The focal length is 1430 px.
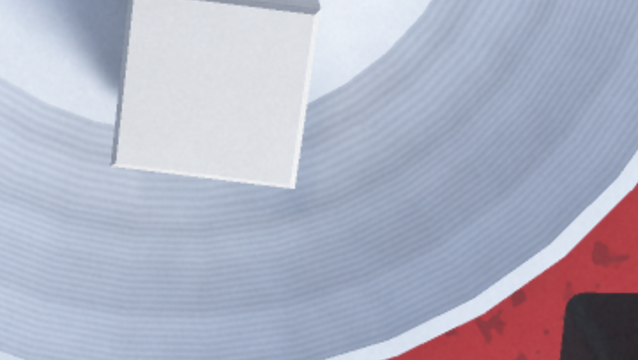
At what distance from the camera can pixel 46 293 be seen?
9.03 inches

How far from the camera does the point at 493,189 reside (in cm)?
22.7

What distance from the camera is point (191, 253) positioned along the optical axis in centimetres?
23.4

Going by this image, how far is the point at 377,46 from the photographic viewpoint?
23.3 cm

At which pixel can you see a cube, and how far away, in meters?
(216, 71), 0.204 meters

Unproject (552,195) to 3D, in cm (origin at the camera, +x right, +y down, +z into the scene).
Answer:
(3.6, 0.2, 22.4)

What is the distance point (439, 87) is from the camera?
23.1 centimetres

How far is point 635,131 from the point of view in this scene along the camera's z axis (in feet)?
0.719

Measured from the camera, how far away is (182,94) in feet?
0.671

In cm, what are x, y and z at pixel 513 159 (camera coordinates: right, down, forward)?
(3.0, -0.3, 22.7)

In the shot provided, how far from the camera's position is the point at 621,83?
22.0 cm
